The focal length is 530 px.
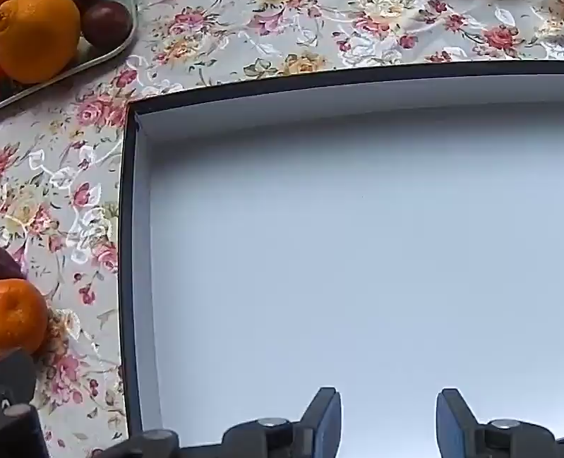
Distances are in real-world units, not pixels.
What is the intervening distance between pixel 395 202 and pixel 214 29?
7.51 inches

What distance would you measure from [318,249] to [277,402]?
0.276ft

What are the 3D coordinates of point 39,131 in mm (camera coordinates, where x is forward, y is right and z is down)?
(347, -177, -71)

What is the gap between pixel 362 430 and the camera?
242mm

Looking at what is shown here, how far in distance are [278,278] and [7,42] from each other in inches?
9.98

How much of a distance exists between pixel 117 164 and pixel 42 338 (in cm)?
11.7

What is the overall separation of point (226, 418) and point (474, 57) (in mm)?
279

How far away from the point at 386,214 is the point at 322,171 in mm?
45

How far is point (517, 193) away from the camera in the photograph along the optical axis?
287mm

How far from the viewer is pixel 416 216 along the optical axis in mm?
286

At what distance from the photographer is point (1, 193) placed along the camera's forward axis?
328 millimetres

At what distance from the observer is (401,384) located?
25.0 cm

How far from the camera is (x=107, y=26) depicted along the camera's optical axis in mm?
352

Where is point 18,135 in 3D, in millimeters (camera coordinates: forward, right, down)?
(350, -196, -70)

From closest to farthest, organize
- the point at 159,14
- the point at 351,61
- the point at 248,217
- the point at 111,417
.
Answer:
the point at 111,417 < the point at 248,217 < the point at 351,61 < the point at 159,14

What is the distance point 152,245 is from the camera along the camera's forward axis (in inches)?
11.59

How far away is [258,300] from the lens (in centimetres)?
27.5

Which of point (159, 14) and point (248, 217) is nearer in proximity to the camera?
point (248, 217)

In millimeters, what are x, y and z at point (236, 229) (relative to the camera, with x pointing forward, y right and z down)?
(293, -26, 0)

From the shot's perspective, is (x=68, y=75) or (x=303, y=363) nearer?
(x=303, y=363)

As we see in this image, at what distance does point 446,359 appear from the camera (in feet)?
0.827

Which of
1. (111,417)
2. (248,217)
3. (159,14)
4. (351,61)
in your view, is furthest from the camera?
(159,14)

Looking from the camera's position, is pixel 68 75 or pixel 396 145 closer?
pixel 396 145
